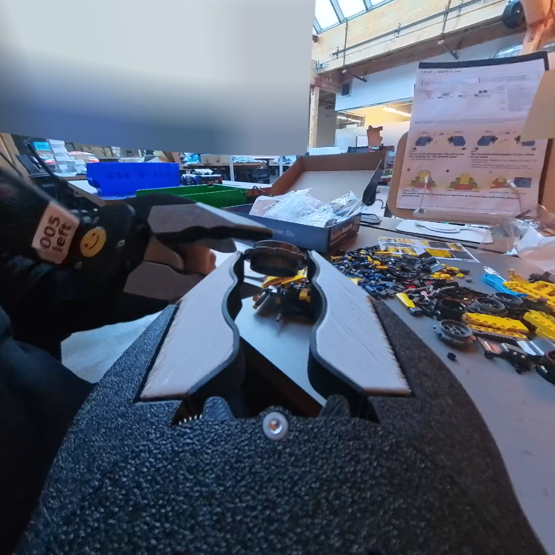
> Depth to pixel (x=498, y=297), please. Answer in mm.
327 millimeters
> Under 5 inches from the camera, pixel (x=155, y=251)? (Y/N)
N
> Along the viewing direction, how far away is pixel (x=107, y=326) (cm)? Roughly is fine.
136 centimeters
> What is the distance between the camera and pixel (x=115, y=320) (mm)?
174 millimeters
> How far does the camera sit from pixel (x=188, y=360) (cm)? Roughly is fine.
7 centimeters
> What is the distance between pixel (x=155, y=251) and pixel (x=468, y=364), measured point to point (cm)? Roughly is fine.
32 centimeters
